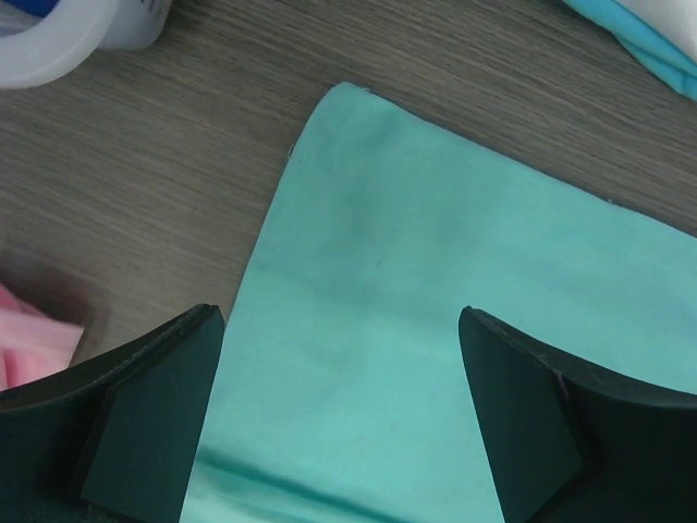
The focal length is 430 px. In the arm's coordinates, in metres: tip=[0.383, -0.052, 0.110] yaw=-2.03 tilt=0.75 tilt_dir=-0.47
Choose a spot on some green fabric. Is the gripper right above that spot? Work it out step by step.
Green fabric: pixel (400, 223)
Spot straight below the gripper: (340, 274)
Offset right in the image ≈ 0.033 m
Offset up in the image ≈ 0.028 m
Image right, in the arm's axes = (cos(yaw), sin(yaw)) = (cos(-2.03), sin(-2.03)) = (-0.443, -0.896)
Image up, in the arm's axes = (-sin(yaw), cos(yaw)) = (0.896, -0.443)
Move = offset right * image right + offset up * image up = 0.033 * (-0.443, -0.896) + 0.028 * (0.896, -0.443) = (0.010, -0.042) m
Goal = tip + move = (0.383, -0.052) + (0.010, -0.042) = (0.393, -0.094) m
Distance to move = sqrt(0.010^2 + (-0.042)^2) = 0.043 m
Lined up (within 0.02 m)? 0.043 >= 0.02, so no
